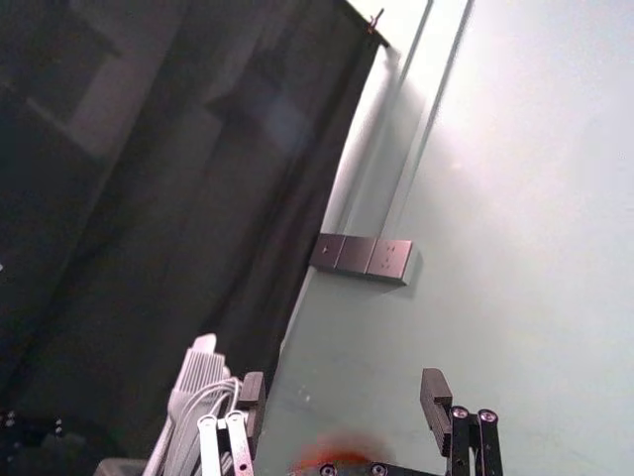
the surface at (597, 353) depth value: 58.2 centimeters.
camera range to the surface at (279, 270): 95.2 centimeters.
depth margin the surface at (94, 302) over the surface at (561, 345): 13.2 centimeters.
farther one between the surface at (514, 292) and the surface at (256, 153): The surface at (256, 153).
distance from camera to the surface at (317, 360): 88.1 centimeters.
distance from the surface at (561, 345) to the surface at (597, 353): 4.8 centimeters.
